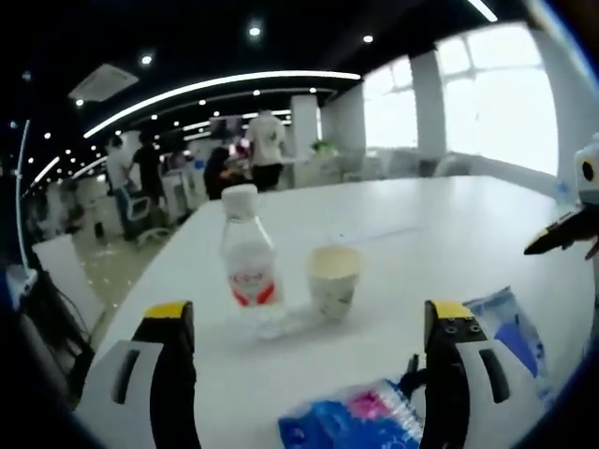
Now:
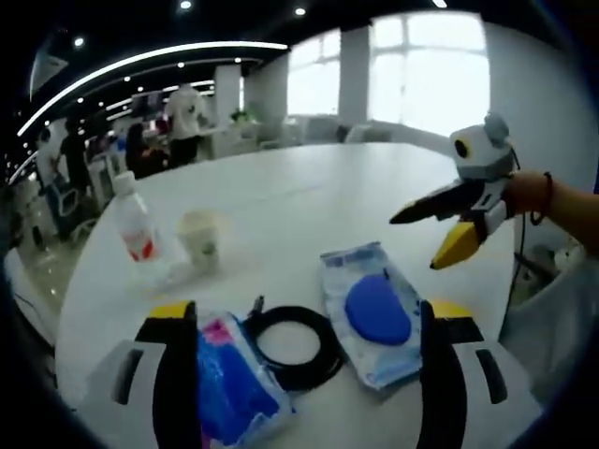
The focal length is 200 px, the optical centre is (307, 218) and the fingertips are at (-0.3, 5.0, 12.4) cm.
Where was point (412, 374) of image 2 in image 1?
out of view
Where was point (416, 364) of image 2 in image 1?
out of view
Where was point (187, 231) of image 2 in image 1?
[329, 276]
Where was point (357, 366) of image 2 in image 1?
out of view
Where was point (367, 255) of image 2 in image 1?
[500, 302]
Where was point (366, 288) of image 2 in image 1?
[505, 338]
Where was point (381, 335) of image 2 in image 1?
out of view
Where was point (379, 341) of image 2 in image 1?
out of view
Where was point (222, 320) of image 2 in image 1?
[376, 390]
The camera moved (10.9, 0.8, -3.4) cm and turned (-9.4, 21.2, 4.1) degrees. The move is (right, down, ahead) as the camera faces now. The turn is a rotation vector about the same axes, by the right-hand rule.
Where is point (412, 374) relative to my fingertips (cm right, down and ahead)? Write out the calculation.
Same point in image 1: out of view, so can't triangulate
Depth: about 13.0 cm
Right of the camera: about 10.4 cm
Down from the camera: about 15.4 cm
Offset = (right, down, depth) - fingertips = (10.4, 15.4, 13.0) - (-0.3, 5.0, 12.4) = (10.7, 10.4, 0.6) cm
Is that point where the fingertips would close? no
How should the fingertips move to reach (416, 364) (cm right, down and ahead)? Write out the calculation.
Same point in image 1: out of view, so can't triangulate
Depth: about 14.3 cm
Right of the camera: about 11.3 cm
Down from the camera: about 15.2 cm
Offset = (right, down, depth) - fingertips = (11.3, 15.2, 14.3) - (-0.3, 5.0, 12.4) = (11.6, 10.2, 1.9) cm
Is that point where the fingertips would close? no
